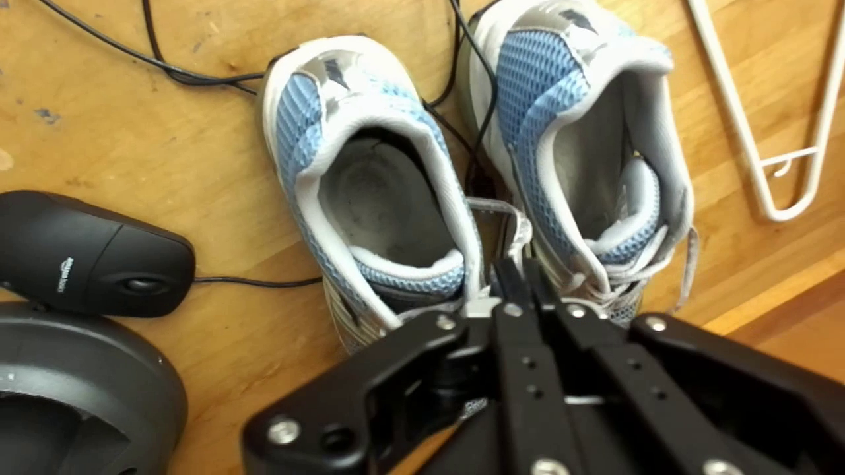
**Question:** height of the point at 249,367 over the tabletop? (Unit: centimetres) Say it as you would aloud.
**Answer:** zero centimetres

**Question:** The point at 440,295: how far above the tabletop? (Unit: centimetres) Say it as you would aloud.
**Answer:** twelve centimetres

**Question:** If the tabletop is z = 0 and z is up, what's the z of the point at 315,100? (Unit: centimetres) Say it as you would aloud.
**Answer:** nine centimetres

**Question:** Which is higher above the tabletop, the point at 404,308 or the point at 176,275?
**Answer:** the point at 404,308

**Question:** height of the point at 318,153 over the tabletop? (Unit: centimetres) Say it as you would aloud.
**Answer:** eleven centimetres

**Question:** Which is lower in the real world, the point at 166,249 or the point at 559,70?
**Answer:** the point at 166,249

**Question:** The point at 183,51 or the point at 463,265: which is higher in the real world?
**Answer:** the point at 463,265

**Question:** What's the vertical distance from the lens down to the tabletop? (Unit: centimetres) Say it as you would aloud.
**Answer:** twenty-eight centimetres

